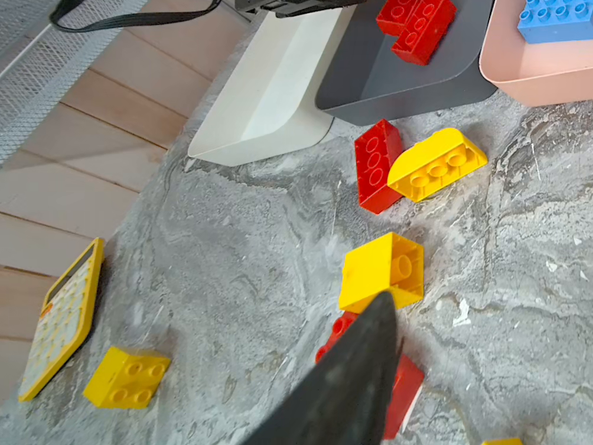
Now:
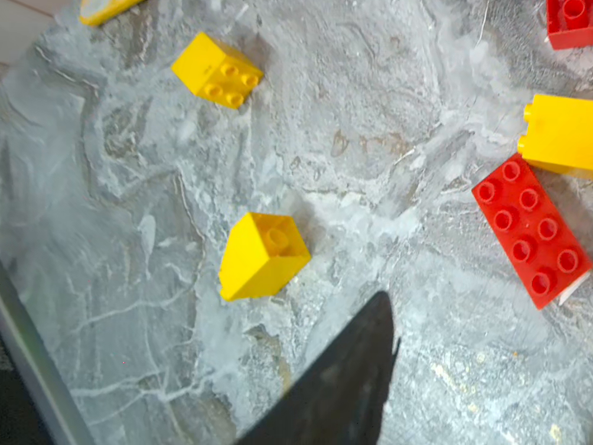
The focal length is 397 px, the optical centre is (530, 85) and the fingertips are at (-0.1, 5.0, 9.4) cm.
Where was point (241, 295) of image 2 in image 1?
out of view
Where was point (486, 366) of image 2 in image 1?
out of view
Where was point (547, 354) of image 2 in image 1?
out of view
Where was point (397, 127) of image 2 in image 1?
[274, 344]
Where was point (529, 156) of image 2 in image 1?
[343, 304]
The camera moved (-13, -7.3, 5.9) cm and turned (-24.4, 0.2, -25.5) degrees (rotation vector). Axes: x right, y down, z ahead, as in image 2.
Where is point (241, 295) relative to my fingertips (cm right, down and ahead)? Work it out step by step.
Same point in image 1: out of view, so can't triangulate
Depth ≈ 21.5 cm
Right of the camera ≈ -15.6 cm
Down from the camera ≈ 10.7 cm
From the fingertips = (right, down, depth) - fingertips = (-15.6, 10.7, 21.5) - (-0.1, 5.0, 9.4) = (-15.5, 5.7, 12.1) cm
Between the fingers? no
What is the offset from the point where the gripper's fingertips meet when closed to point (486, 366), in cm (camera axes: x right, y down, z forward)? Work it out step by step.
Same point in image 1: out of view, so can't triangulate
Depth ≈ 19.6 cm
Right of the camera ≈ -2.1 cm
Down from the camera ≈ 13.0 cm
From the fingertips = (right, down, depth) - fingertips = (-2.1, 13.0, 19.6) - (-0.1, 5.0, 9.4) = (-2.0, 8.0, 10.2) cm
Between the fingers? no
